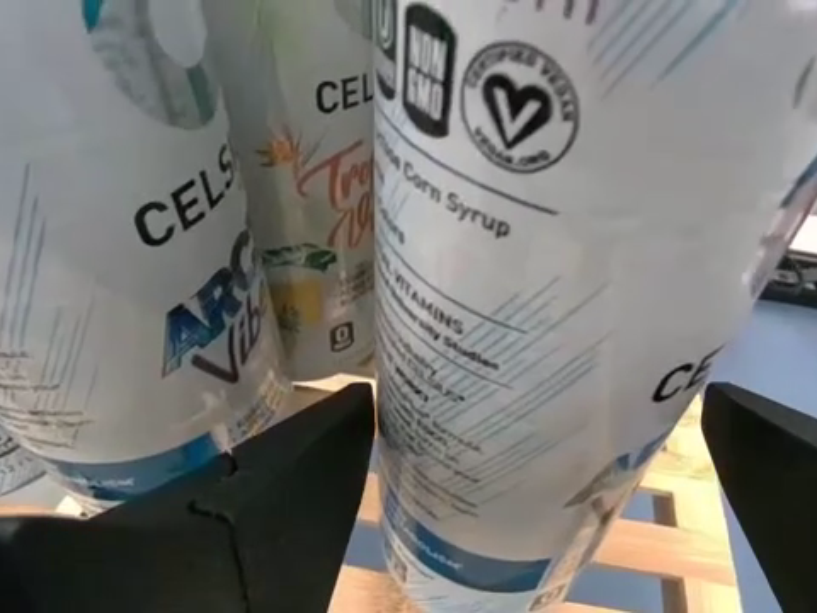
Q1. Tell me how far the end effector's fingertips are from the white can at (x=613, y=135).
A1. approximately 68 mm

